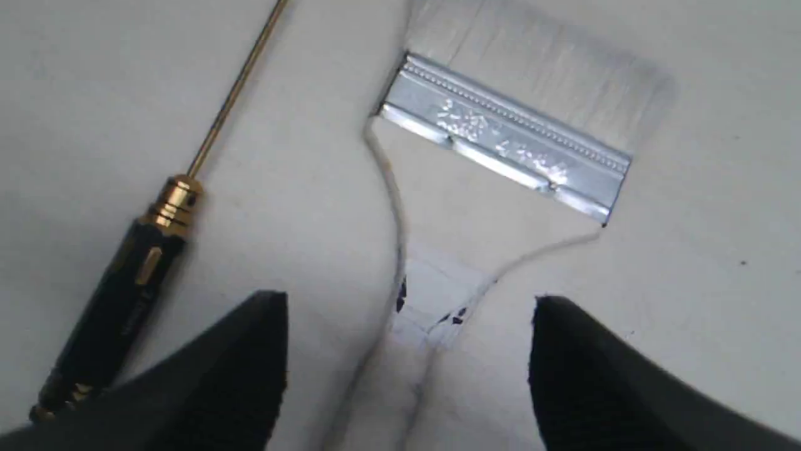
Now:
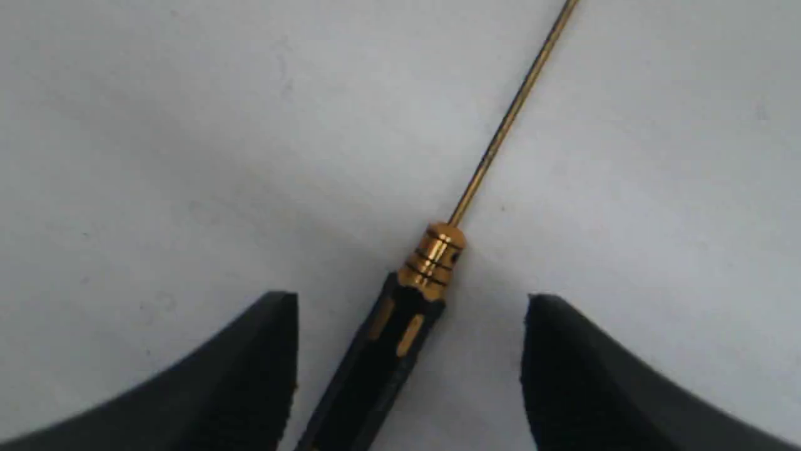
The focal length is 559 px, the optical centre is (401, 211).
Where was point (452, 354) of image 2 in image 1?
[198, 288]
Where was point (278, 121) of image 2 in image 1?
[28, 99]
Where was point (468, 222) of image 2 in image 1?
[204, 172]
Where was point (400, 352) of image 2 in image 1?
[139, 281]
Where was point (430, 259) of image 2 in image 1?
[170, 204]
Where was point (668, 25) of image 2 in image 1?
[353, 20]
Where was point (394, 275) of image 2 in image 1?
[136, 221]
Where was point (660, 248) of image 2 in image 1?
[360, 185]
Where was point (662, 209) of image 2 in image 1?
[359, 156]
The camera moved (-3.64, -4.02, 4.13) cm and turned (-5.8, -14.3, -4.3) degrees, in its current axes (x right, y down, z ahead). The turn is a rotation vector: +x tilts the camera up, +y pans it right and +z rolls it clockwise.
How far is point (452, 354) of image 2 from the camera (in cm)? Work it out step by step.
Match in image 1: (198, 288)
Lens distortion: small
With the camera's turn undone = (198, 288) rotated by (5.8, 14.3, 4.3) degrees = (344, 219)
Disparity in y = 219 − 354 = -135 px
Pixels from centre = 219 − 211 = 8 px
Depth = (focal length × move down − pixels from centre × move ahead) ÷ disparity = (559 × (-4.02) − 8 × 4.13) ÷ (-135) = (-2247.18 − 33.04) ÷ (-135) = -2280.22 ÷ (-135) = 16.9 cm
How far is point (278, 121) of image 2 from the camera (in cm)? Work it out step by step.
Match in image 1: (28, 99)
Lens distortion: small
With the camera's turn undone = (28, 99) rotated by (5.8, 14.3, 4.3) degrees = (207, 35)
Disparity in y = 35 − 121 = -86 px
Pixels from centre = 35 − 211 = -176 px
Depth = (focal length × move down − pixels from centre × move ahead) ÷ disparity = (559 × (-4.02) − (-176) × 4.13) ÷ (-86) = (-2247.18 − (-726.88)) ÷ (-86) = -1520.3 ÷ (-86) = 17.7 cm
